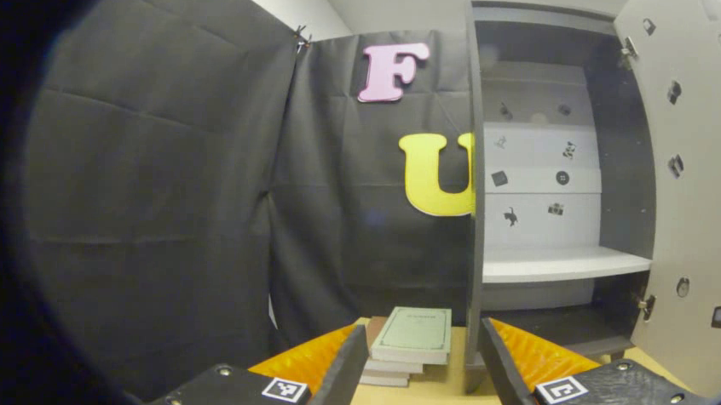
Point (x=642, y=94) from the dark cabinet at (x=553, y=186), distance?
41.3 centimeters
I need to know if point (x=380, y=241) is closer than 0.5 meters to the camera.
no
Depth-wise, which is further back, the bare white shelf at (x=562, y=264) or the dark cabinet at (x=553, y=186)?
the dark cabinet
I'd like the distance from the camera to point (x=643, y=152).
34.4 centimeters
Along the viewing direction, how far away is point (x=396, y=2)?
230.3 centimeters
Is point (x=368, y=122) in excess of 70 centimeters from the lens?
yes
